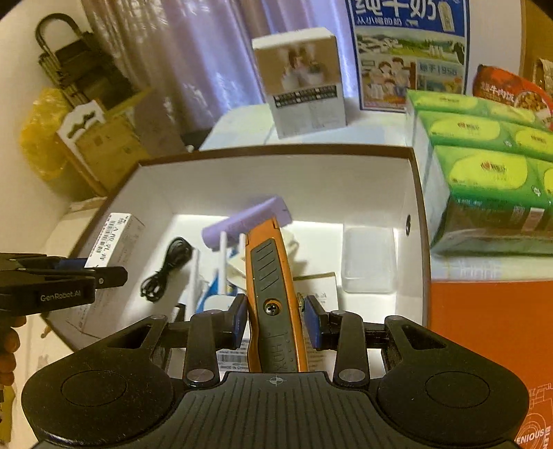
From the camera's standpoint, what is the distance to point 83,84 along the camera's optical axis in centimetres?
104.8

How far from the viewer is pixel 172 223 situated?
39.2 cm

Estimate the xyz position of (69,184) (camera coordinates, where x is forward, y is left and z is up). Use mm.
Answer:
(1093, 1165, 309)

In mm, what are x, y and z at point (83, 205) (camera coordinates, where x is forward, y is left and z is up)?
(1130, 1062, 186)

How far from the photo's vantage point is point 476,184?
18.5cm

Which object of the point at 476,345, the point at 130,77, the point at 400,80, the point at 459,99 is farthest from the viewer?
the point at 130,77

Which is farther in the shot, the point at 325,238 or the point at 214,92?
the point at 214,92

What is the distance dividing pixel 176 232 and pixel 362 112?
42.5 centimetres

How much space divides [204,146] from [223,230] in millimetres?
298

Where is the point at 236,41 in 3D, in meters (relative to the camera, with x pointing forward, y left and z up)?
(1.096, 0.216, 1.075)

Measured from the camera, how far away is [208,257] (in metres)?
0.334

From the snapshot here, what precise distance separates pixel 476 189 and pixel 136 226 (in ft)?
1.101

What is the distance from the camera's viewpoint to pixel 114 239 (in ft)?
0.720

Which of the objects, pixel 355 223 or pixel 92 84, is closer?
pixel 355 223

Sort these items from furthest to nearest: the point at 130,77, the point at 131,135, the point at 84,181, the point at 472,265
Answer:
the point at 130,77, the point at 84,181, the point at 131,135, the point at 472,265

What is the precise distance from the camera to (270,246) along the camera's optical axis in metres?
0.162

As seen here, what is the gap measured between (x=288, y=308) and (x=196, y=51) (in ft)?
5.209

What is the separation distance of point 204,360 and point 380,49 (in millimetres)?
518

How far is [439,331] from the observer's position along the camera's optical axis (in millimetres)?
210

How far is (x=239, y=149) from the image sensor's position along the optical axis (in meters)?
0.262

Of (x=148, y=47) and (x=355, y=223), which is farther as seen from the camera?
(x=148, y=47)

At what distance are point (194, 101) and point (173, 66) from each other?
0.291m

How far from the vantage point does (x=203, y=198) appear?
0.344 metres
